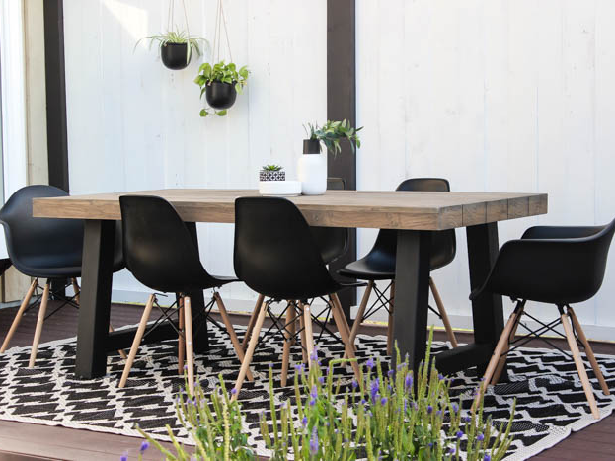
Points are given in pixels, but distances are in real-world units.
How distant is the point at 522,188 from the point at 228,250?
203 cm

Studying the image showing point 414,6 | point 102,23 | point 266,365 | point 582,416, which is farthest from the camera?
point 102,23

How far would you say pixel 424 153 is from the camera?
5.02 meters

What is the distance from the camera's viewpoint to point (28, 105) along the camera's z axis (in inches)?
243

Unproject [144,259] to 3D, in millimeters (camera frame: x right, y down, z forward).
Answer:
(-679, 119, 3627)

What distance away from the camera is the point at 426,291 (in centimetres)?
316

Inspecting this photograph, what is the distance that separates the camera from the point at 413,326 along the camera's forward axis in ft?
10.3

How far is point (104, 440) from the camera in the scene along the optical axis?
3.01 meters

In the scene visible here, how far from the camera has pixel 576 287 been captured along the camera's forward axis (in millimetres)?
3177

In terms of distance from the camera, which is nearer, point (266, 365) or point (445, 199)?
point (445, 199)

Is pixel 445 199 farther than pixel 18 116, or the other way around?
pixel 18 116

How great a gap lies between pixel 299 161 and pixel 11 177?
2.60 metres

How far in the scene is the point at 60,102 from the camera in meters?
6.25

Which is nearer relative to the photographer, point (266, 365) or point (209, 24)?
point (266, 365)

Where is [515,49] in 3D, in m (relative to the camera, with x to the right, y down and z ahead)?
(1.13, -0.98, 4.73)

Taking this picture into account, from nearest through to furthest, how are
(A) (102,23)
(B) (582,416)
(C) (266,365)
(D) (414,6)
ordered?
(B) (582,416) < (C) (266,365) < (D) (414,6) < (A) (102,23)

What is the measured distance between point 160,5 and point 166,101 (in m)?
0.64

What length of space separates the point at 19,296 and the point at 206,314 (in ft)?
8.32

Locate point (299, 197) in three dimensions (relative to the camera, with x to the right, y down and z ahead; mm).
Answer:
(-33, -138, 3678)

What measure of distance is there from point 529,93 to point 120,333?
2.49 m

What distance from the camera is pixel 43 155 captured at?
250 inches

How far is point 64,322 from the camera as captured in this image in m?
5.43

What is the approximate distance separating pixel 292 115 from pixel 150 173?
46.9 inches
